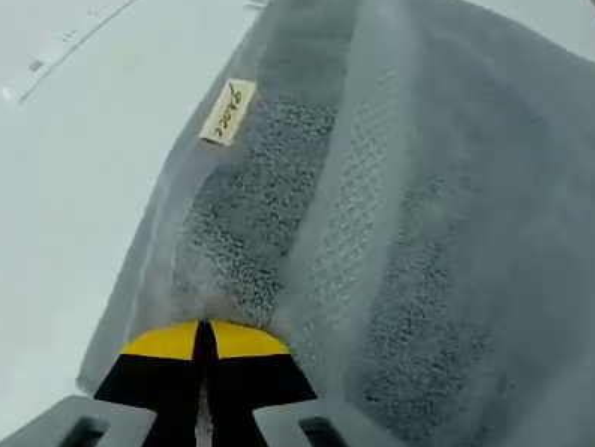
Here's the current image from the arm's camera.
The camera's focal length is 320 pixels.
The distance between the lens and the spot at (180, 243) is 12.2 centimeters.
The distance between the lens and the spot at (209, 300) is 11.5 centimeters.
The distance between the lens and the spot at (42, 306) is 12.2 centimeters.
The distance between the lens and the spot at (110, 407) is 5.6 centimeters.
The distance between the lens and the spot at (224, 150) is 13.9 centimeters.
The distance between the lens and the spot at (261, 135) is 14.2 centimeters.
